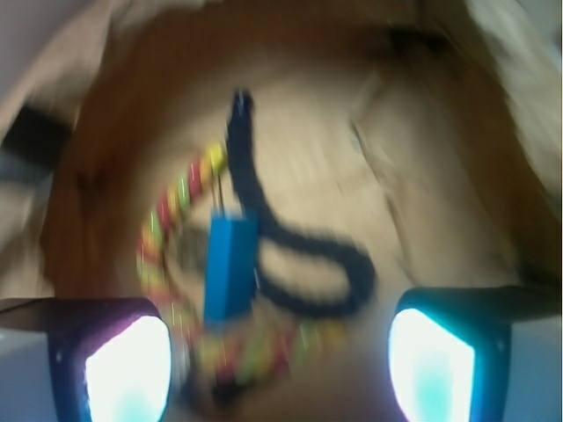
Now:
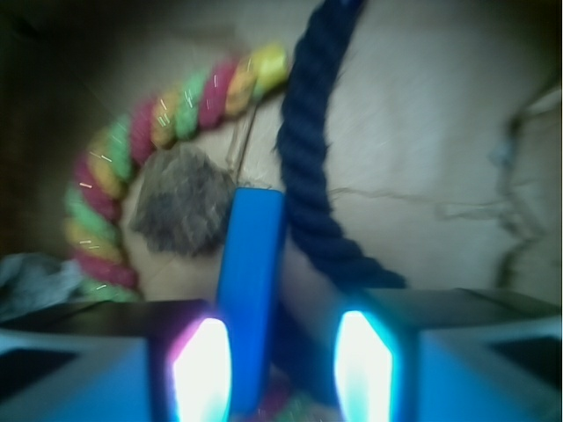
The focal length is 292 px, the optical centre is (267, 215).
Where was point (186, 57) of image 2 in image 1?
[173, 166]
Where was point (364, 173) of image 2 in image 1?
[288, 188]
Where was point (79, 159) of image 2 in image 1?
[133, 241]
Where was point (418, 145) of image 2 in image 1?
[309, 162]
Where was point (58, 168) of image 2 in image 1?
[123, 250]
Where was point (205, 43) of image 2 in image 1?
[180, 155]
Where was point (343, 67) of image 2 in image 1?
[254, 139]
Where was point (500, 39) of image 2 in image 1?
[331, 86]
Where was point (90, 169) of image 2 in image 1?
[143, 241]
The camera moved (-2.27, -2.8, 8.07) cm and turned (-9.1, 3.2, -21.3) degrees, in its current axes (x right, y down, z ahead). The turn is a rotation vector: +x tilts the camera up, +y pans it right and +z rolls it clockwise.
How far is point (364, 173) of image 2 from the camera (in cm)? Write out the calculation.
Match in image 1: (288, 188)
Lens distortion: small
Corrected for the turn = (288, 188) rotated by (9.1, -3.2, 21.3) degrees = (290, 148)
Disparity in x = 290 - 364 = -74 px
Pixels from centre = 290 - 267 = 23 px
Depth = (focal length * move right - pixels from centre * move ahead) / disparity = (292 * (-2.27) - 23 * 8.07) / (-74) = (-662.84 - 185.61) / (-74) = -848.45 / (-74) = 11.5 cm
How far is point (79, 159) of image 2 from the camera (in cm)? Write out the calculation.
Match in image 1: (133, 241)
Lens distortion: too large to triangulate
Estimated depth ≈ 11.8 cm
